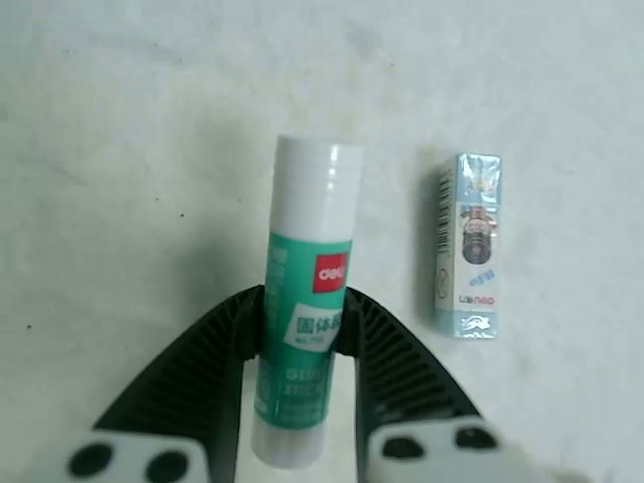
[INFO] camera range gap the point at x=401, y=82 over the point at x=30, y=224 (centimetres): 2.1
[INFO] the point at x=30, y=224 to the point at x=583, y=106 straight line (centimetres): 19.7
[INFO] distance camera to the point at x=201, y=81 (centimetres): 15.5
